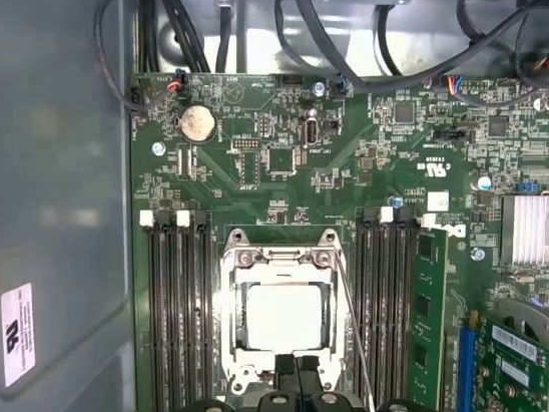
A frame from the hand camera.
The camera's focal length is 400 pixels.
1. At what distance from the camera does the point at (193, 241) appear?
9.3 inches
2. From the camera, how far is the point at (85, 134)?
7.2 inches
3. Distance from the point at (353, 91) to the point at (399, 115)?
1.2 inches
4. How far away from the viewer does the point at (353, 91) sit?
9.4 inches
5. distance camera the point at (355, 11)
9.8 inches
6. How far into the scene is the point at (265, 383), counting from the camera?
9.4 inches
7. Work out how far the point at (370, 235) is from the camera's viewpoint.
9.4 inches
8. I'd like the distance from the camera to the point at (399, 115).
9.4 inches
